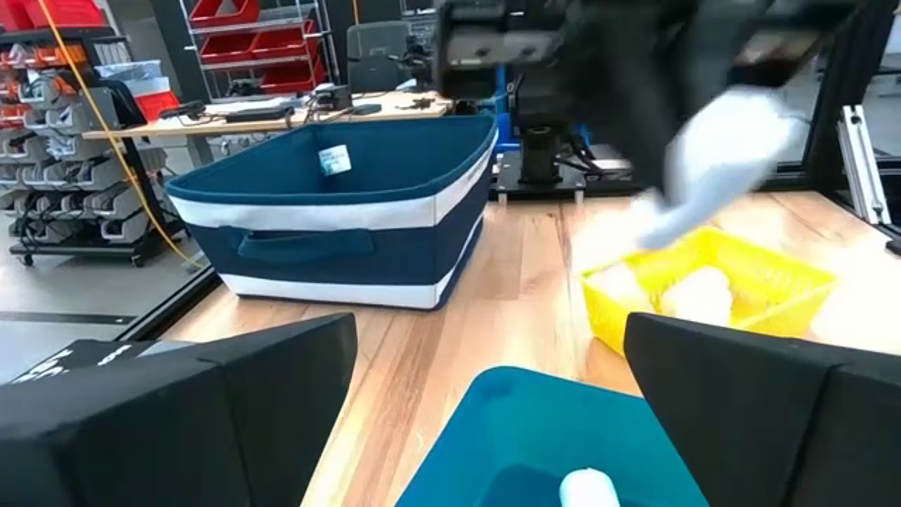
Q1. Pushing the yellow basket at pixel x=780, y=288 leftward: does that bring it nearer the image centre?
A1. yes

Q2. Would taping a card over the left half of the image leave the yellow basket at pixel x=780, y=288 mostly uncovered?
A2. yes

